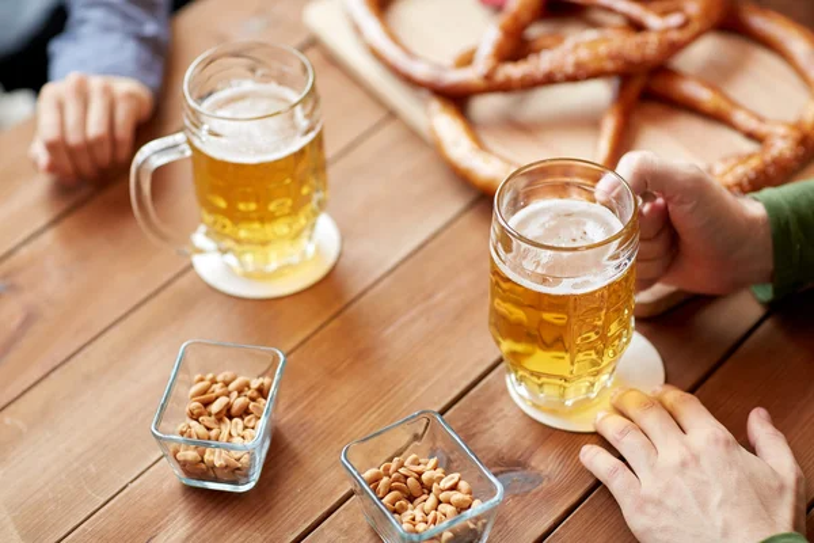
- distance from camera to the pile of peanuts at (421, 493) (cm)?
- I'd say 83.5 centimeters.
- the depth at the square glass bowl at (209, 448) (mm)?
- Depth: 851 millimeters.
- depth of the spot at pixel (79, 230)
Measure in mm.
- 1040 millimeters.
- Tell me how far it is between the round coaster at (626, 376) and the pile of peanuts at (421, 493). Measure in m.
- It comes to 0.160 meters.
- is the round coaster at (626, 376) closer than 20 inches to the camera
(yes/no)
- no
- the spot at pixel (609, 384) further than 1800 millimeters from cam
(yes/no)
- no
